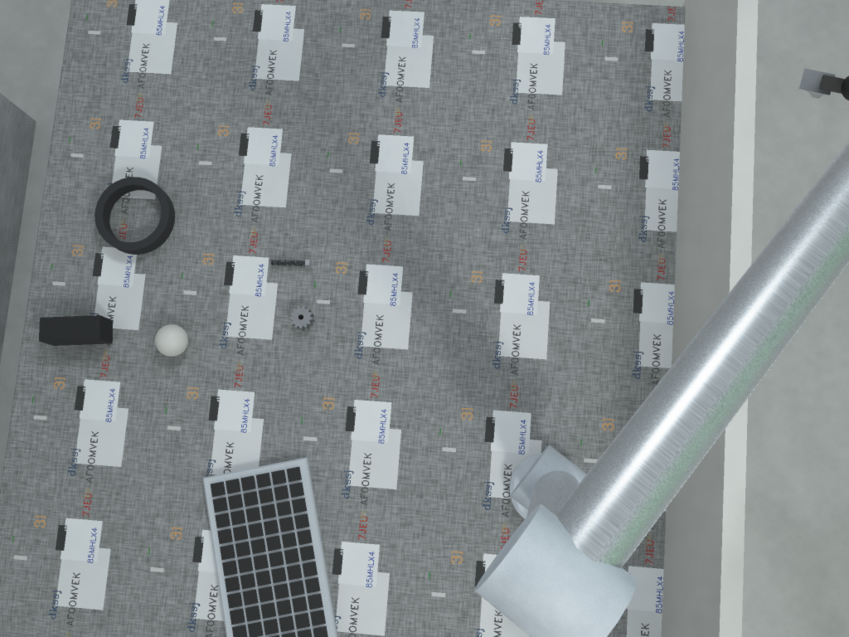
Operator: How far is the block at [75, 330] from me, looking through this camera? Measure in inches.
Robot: Roughly 46.0 inches from the viewpoint.
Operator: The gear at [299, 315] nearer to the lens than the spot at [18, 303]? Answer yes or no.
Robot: Yes.
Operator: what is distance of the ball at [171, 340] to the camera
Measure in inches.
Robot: It's 45.8 inches away.
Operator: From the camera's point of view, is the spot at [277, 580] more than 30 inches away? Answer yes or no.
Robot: Yes.
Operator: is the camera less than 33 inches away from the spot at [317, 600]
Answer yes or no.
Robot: No.
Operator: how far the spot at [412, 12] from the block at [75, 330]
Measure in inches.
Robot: About 23.5 inches apart.
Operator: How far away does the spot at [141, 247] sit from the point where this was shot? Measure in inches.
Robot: About 47.2 inches.
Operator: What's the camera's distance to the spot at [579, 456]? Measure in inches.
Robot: Somewhere near 45.4 inches.
